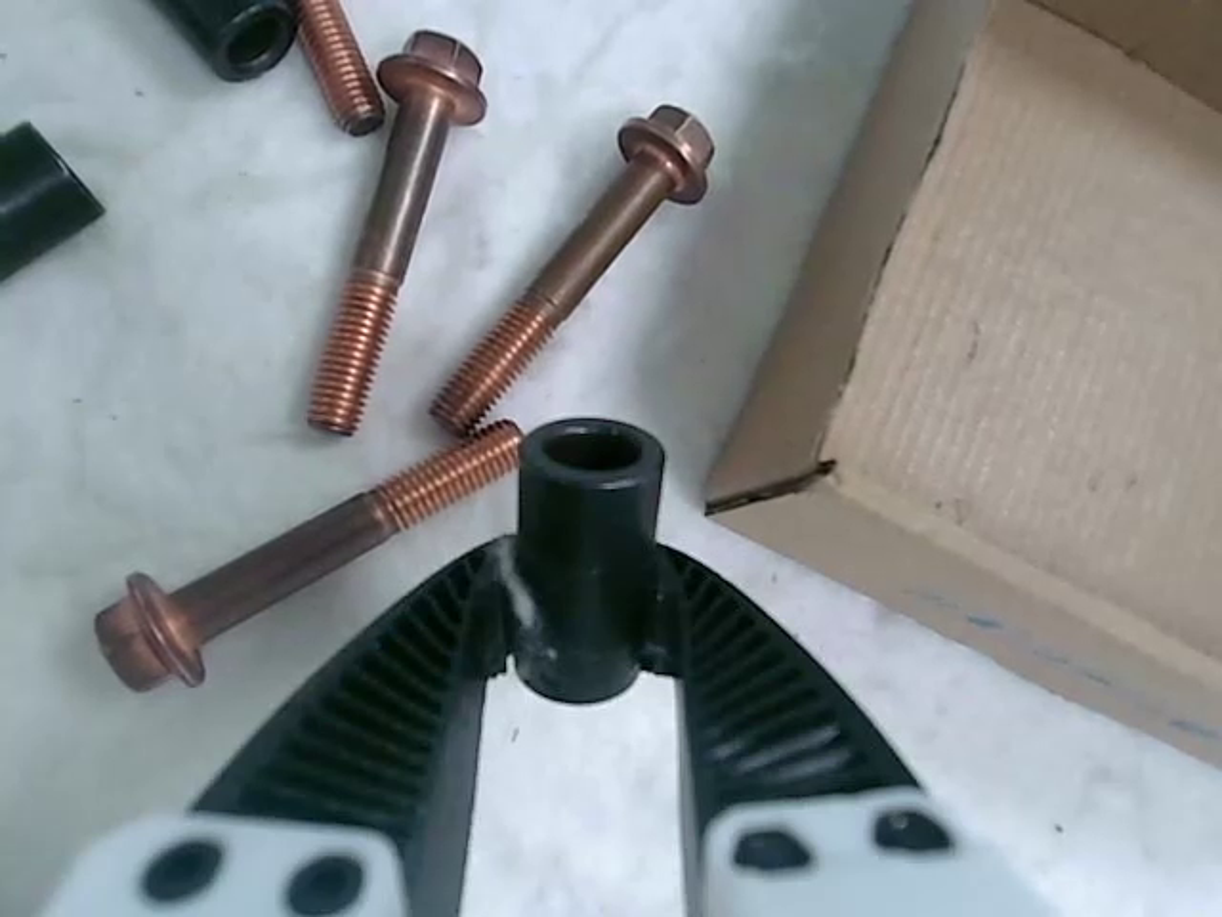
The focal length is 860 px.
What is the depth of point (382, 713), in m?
0.100
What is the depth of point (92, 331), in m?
0.165
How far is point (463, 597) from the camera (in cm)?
12.5
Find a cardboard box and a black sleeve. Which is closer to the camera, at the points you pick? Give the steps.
Cardboard box: pixel (1032, 325), depth ~ 21.5 cm
Black sleeve: pixel (587, 545), depth ~ 11.8 cm
Compare the depths: 11.8 < 21.5
Closer: black sleeve
